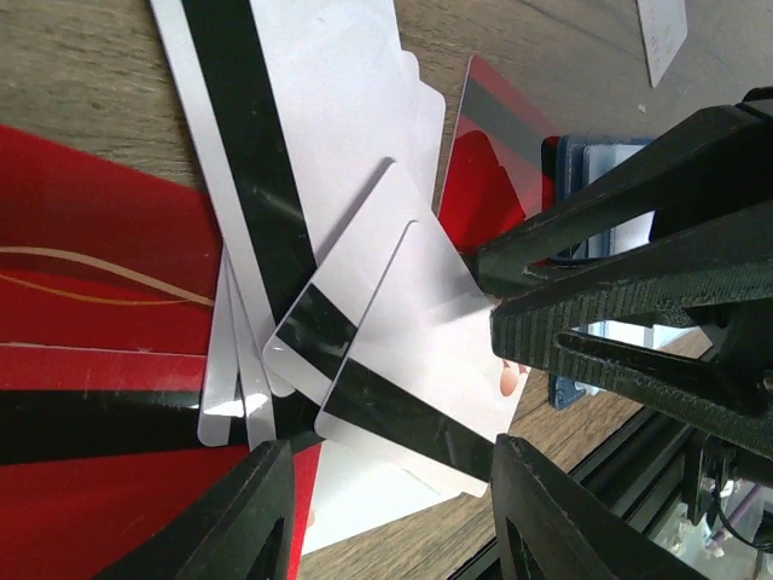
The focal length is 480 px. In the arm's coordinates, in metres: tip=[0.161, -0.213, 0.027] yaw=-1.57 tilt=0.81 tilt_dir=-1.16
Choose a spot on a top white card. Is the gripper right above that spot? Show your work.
Top white card: pixel (423, 349)
Going straight down, the gripper lands at: (339, 438)
Error right in the image ≈ 0.028 m
Error up in the image ≈ 0.016 m
Image right, in the arm's axes = (cos(yaw), sin(yaw)) = (cos(-1.57), sin(-1.57)) = (0.001, -1.000)
Image up, in the arm's axes = (-sin(yaw), cos(yaw)) = (1.000, 0.001)
Move = error right × image right + error up × image up = 0.028 × (0.001, -1.000) + 0.016 × (1.000, 0.001) = (0.016, -0.028) m
New position = tip + move = (0.161, -0.213) + (0.016, -0.028) = (0.177, -0.241) m
Distance to move = √(0.016² + (-0.028)²) = 0.032 m
Lined up (within 0.02 m)? 0.032 ≥ 0.02, so no
